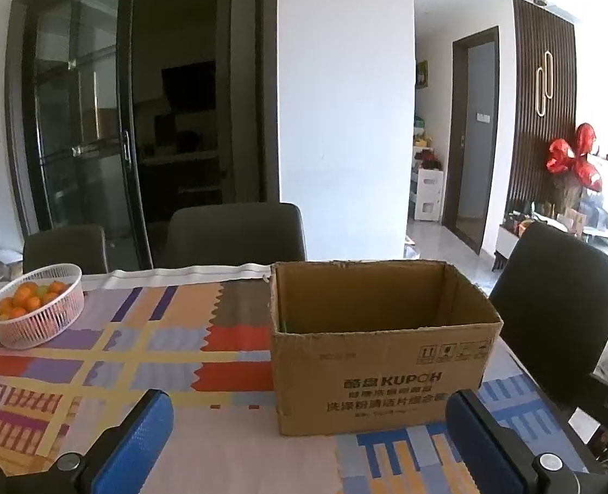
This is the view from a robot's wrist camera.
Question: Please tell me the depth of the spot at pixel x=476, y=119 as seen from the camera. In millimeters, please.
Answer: 3080 mm.

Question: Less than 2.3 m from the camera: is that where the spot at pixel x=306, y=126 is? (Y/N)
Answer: Y.

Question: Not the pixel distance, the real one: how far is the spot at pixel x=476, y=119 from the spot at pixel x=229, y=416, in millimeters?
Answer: 3708 mm.

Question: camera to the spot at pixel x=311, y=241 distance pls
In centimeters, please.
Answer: 157.5 cm.

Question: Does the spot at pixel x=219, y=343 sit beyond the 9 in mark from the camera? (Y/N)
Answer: Y.

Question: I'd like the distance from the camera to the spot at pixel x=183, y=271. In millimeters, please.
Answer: 751 mm.

